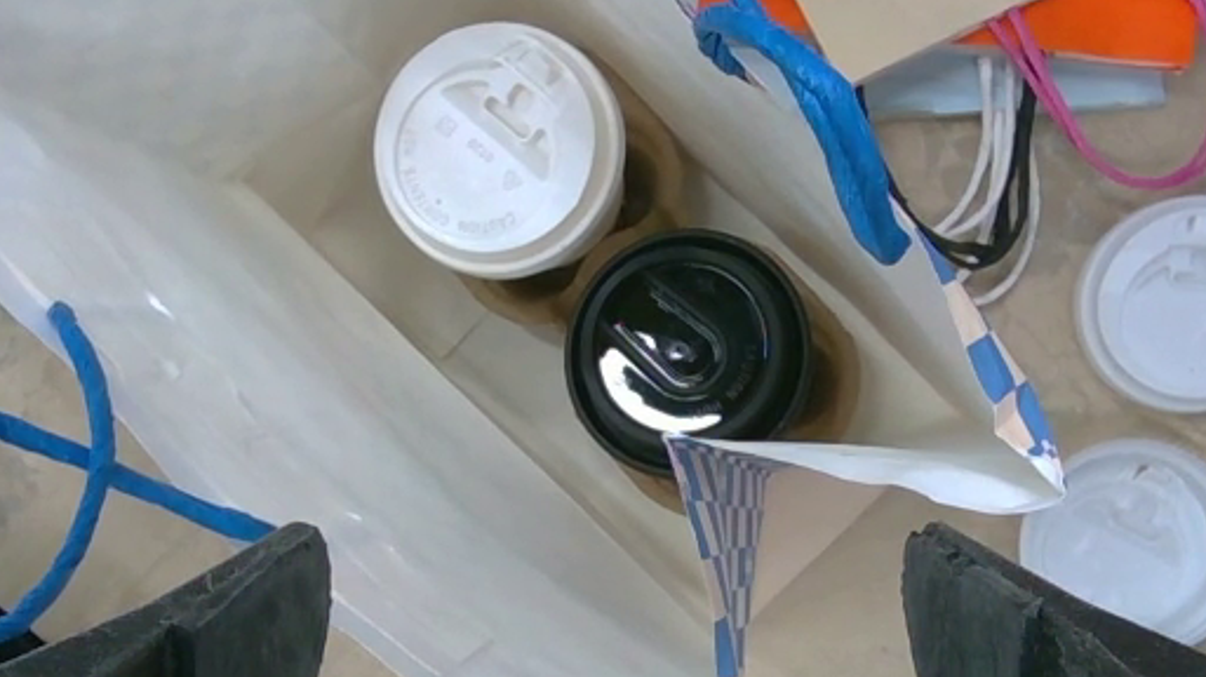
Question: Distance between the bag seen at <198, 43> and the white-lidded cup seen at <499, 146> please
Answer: about 3.9 in

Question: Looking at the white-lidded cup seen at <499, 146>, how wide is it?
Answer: about 3.5 in

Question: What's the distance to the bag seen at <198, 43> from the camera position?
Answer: about 12.4 in

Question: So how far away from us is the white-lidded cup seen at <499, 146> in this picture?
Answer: about 13.9 in

